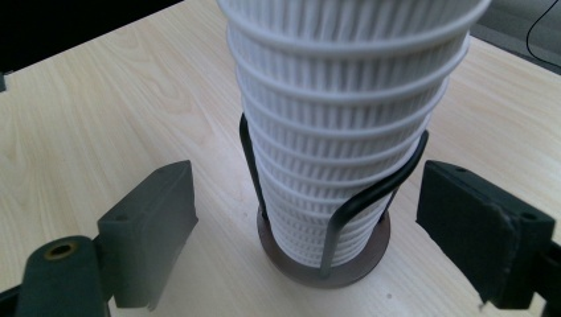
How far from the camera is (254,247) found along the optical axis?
23.6 centimetres

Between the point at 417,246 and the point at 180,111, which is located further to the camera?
the point at 180,111

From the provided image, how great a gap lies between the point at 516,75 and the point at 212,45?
1.236 ft

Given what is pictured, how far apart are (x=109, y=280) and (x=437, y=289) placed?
0.22 metres

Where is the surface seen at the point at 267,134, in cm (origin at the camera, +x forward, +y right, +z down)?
(10.6, -0.4, -0.9)

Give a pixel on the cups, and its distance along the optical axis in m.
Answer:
(344, 99), 0.079 m

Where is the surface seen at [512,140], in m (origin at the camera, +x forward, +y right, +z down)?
(0.278, 0.227, -0.017)

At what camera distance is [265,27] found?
0.233 ft

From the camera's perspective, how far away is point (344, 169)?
0.11 metres

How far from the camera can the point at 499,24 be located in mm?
1382

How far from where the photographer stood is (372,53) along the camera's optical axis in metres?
0.07

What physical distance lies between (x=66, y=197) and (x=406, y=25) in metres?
0.33

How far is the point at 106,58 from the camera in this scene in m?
0.40

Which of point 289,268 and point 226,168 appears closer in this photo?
point 289,268

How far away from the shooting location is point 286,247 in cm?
20.5

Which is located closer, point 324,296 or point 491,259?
point 491,259

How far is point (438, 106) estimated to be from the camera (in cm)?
30.9

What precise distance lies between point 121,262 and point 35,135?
36.4cm
